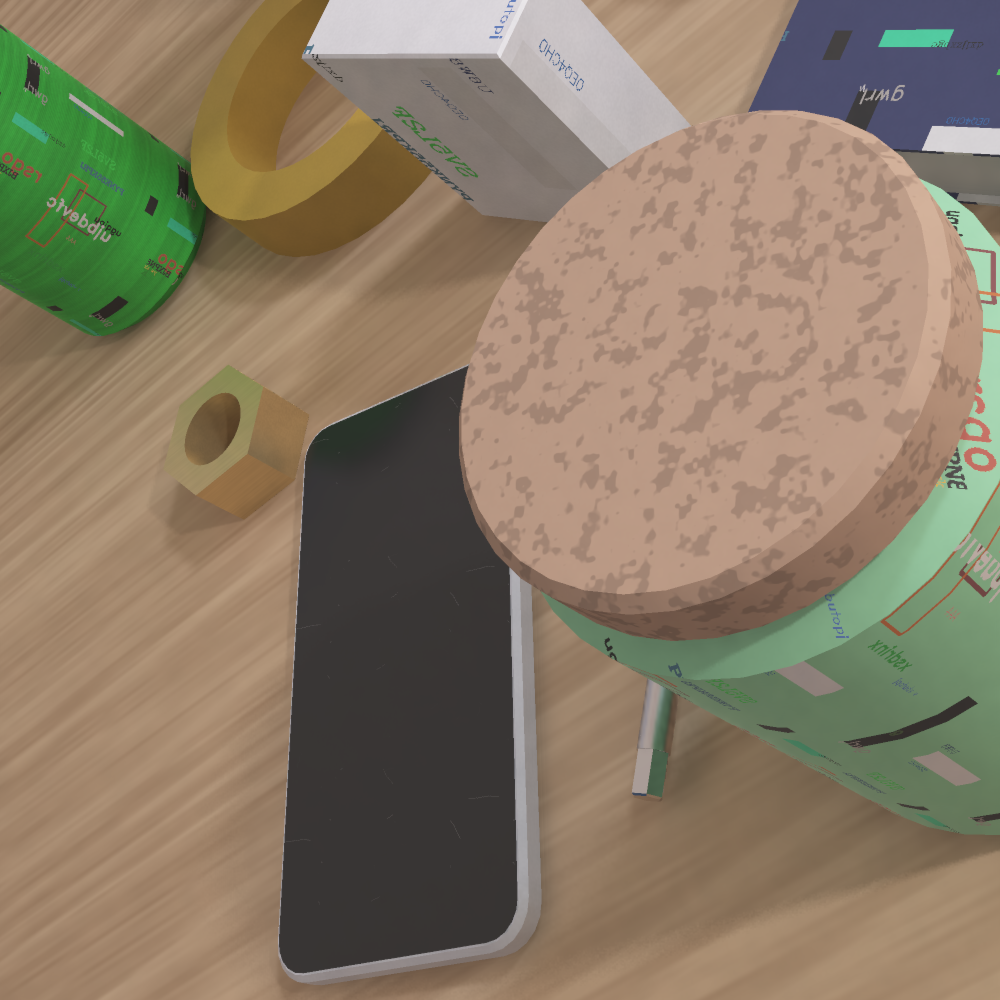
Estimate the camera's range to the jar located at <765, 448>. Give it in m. ~0.171 meters.
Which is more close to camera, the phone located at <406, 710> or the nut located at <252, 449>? The phone.
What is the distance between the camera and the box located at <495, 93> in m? ~0.333 meters.
